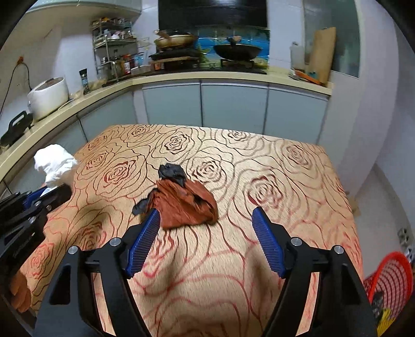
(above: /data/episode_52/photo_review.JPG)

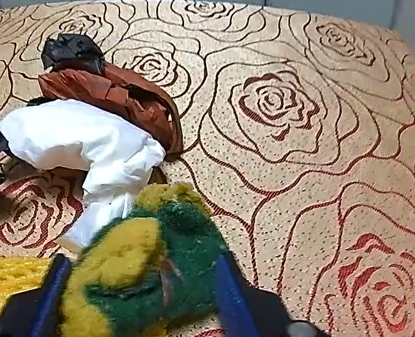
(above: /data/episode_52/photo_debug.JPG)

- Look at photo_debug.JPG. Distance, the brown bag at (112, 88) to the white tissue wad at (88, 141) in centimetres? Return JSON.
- {"answer_cm": 3.9}
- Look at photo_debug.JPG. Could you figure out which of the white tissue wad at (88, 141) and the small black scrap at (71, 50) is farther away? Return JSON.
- {"answer": "small black scrap"}
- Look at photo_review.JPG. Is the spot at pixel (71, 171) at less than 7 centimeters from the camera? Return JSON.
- {"answer": false}
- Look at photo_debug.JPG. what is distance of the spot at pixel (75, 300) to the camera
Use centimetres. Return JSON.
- {"answer_cm": 9.8}
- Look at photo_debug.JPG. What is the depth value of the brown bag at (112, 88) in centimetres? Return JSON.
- {"answer_cm": 16.8}
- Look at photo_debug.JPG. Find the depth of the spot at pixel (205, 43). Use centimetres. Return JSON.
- {"answer_cm": 29.7}
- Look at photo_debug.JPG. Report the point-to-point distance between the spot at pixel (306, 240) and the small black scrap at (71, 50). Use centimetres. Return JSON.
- {"answer_cm": 15.1}
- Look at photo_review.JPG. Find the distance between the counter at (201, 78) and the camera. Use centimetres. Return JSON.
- {"answer_cm": 74.8}
